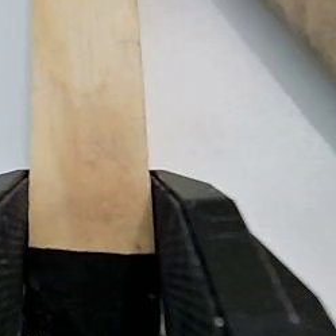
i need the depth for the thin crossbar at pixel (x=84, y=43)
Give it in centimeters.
9.7 centimeters.
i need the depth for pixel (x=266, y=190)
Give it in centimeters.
10.8 centimeters.
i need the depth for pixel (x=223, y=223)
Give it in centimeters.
7.1 centimeters.
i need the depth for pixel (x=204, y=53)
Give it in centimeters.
11.7 centimeters.
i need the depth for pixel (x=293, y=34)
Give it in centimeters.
11.9 centimeters.
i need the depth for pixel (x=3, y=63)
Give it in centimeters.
10.6 centimeters.
